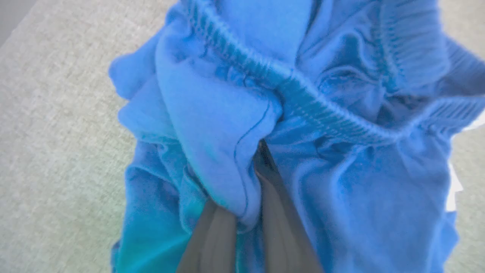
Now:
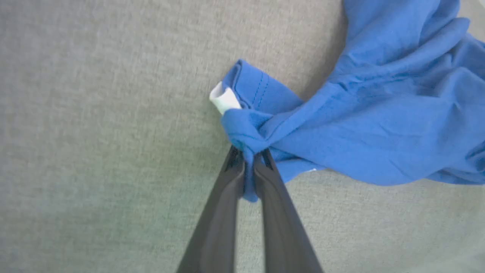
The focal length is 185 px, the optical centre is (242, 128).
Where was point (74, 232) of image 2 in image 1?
out of view
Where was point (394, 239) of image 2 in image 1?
out of view
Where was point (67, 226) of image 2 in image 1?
out of view
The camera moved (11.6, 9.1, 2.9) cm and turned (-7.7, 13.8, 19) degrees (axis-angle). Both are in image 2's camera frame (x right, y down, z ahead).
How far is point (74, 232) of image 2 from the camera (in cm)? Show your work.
In image 1: out of view, so can't triangulate
Depth by eye ~ 9.5 cm
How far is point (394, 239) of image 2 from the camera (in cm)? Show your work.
In image 1: out of view, so can't triangulate
Depth by eye ~ 17.9 cm
